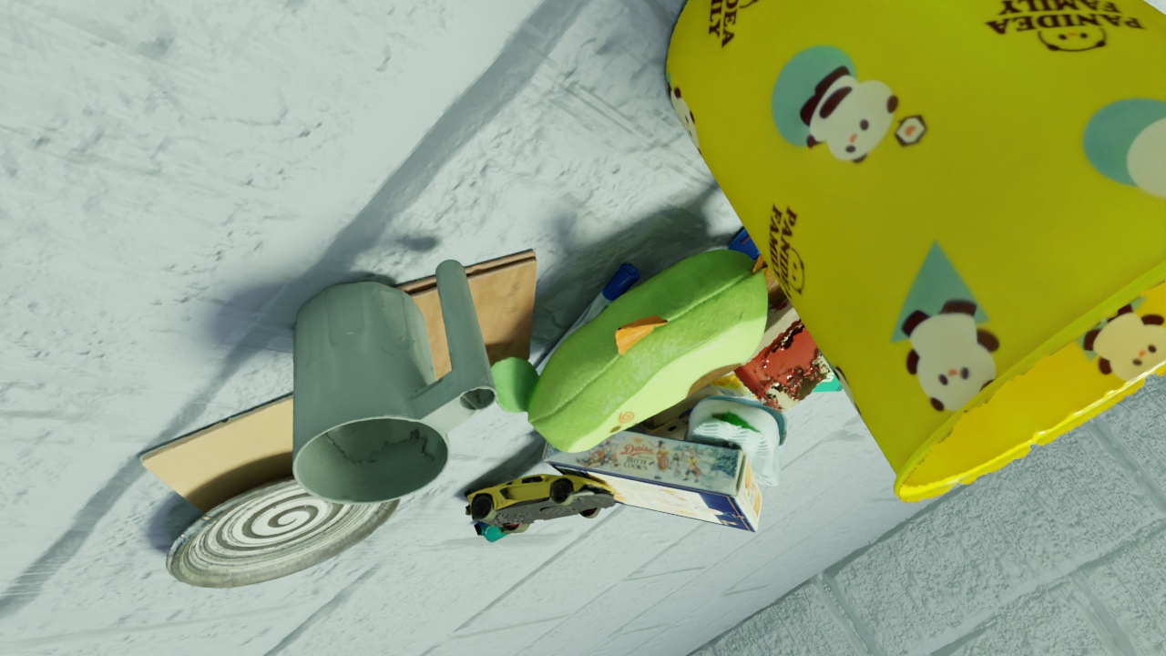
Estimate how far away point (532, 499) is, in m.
0.79
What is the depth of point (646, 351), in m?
0.55
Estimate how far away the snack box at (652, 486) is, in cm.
81.3
